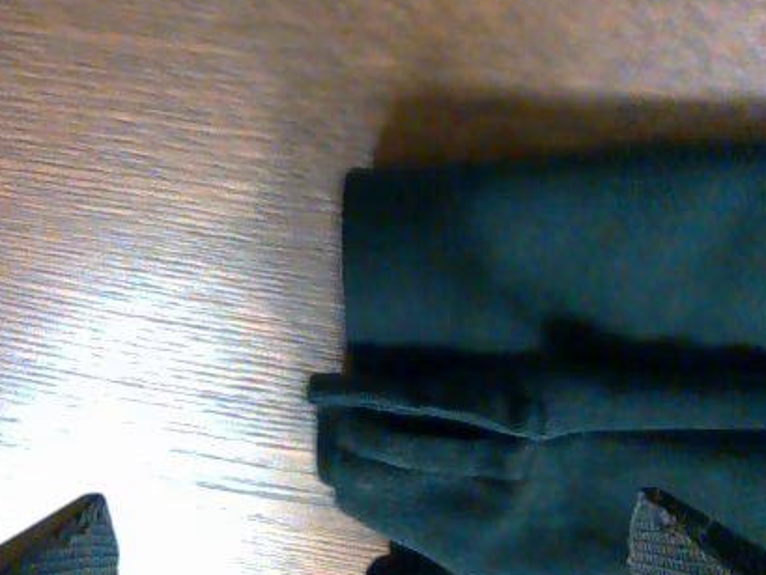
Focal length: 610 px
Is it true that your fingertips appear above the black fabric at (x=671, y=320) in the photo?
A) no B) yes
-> A
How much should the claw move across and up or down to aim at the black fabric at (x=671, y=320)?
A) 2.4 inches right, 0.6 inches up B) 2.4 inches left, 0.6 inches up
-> A
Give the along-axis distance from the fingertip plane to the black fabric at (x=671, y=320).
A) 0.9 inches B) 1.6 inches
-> B
